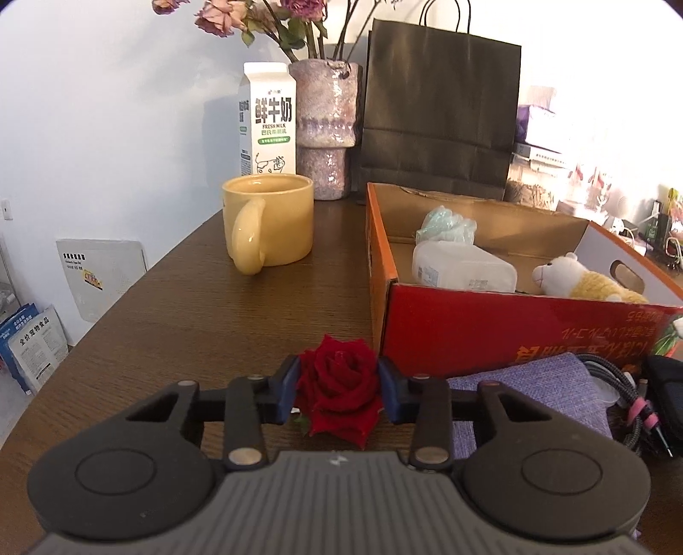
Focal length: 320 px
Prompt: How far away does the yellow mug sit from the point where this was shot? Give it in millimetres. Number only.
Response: 287

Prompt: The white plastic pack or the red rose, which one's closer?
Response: red rose

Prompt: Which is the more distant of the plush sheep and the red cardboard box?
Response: plush sheep

